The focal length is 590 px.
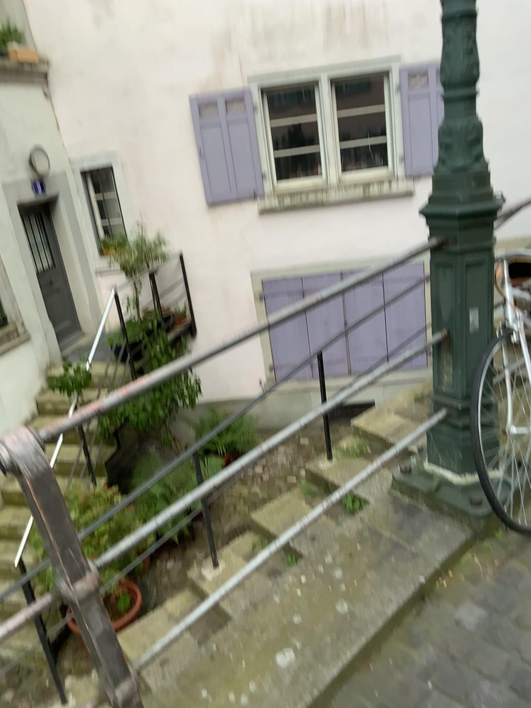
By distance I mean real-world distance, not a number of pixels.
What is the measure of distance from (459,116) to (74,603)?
64.6 inches

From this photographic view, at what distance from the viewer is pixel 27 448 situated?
1.06 m

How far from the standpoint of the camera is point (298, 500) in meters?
3.98

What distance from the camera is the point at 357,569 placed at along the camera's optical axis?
1909 millimetres

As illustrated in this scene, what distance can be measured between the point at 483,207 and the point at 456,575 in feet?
3.79

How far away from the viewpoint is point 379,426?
4.48 metres

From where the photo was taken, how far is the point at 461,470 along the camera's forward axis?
2090 mm

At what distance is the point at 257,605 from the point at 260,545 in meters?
2.03

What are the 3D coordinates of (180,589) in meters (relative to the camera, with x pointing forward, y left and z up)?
(3.78, 0.56, -1.53)

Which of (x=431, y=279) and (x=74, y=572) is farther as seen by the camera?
(x=431, y=279)

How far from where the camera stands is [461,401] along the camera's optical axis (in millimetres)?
1996

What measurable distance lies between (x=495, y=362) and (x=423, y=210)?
0.61m

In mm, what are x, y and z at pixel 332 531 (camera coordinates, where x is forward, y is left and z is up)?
(2086, -232, -637)

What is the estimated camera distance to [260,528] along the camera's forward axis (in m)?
3.92

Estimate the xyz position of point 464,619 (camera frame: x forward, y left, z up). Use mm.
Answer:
(1729, -584, -789)

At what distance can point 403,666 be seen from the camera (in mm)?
1624

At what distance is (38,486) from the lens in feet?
3.59

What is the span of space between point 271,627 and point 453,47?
178 cm

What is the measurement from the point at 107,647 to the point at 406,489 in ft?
4.05
